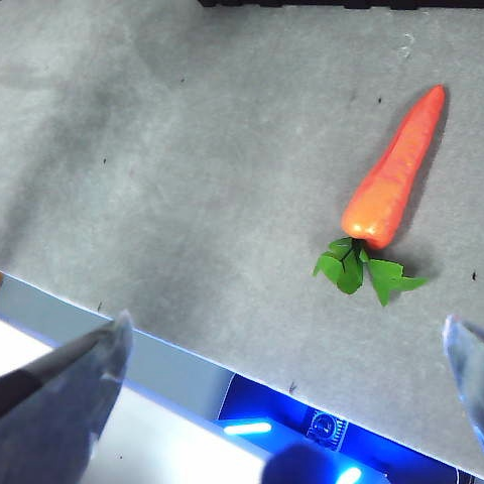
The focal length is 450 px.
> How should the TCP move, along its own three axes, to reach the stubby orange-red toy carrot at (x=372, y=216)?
right by 60 millimeters, down by 32 millimeters, forward by 203 millimeters
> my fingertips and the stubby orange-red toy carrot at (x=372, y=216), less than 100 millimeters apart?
no
